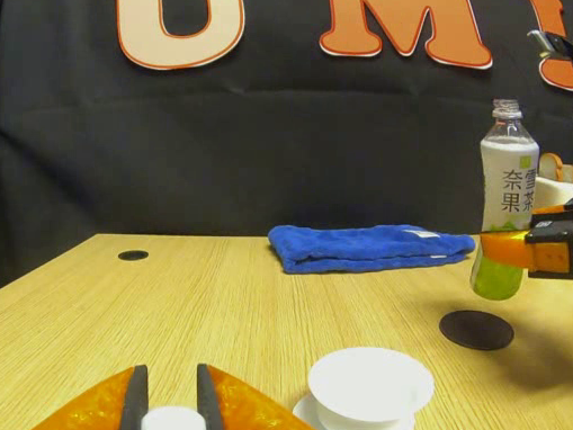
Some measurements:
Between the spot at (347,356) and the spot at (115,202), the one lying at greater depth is the spot at (115,202).
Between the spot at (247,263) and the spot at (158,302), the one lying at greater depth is the spot at (247,263).
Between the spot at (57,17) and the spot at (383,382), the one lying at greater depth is the spot at (57,17).
